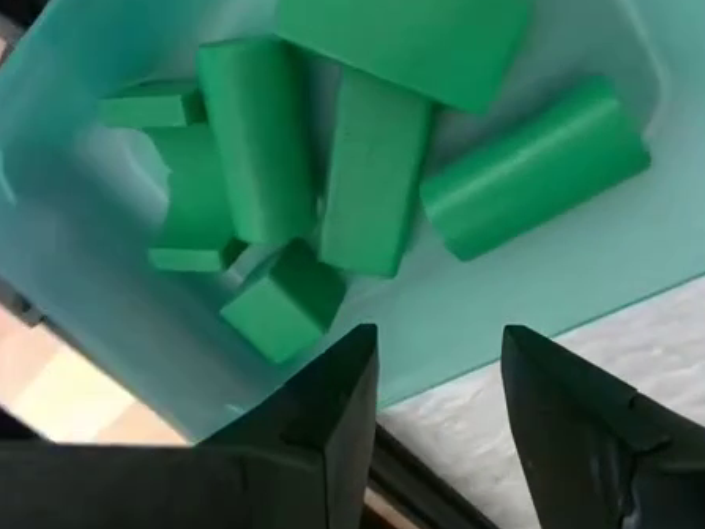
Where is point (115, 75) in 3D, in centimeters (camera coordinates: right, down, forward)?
(-7.3, -5.9, 16.1)

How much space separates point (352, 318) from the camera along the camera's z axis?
0.22 m

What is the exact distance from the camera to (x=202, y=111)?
0.16 m

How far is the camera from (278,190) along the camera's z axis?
165 millimetres

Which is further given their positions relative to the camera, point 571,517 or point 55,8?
point 55,8

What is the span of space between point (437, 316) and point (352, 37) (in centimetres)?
11.8

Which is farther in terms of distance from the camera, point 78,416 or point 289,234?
point 78,416

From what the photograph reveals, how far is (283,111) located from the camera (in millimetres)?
158

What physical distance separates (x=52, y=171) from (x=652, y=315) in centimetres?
22.1

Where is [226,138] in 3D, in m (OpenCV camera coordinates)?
(-0.038, -0.038, 0.158)

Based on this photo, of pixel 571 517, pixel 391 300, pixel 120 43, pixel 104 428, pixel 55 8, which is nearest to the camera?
pixel 571 517

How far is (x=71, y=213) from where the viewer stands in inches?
7.28

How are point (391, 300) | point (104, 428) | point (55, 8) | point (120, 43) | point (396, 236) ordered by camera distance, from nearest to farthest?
point (55, 8) < point (120, 43) < point (396, 236) < point (391, 300) < point (104, 428)

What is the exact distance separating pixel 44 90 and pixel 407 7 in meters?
0.10

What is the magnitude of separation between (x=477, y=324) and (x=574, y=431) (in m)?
0.14

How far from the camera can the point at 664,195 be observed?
161 mm

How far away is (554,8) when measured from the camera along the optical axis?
0.14 meters

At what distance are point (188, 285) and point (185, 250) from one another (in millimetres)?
29

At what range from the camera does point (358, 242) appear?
0.18m

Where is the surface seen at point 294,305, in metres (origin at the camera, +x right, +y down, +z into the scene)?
(-0.021, 0.015, 0.185)

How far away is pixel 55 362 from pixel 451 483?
0.751ft

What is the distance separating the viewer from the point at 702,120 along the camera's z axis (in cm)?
14.6
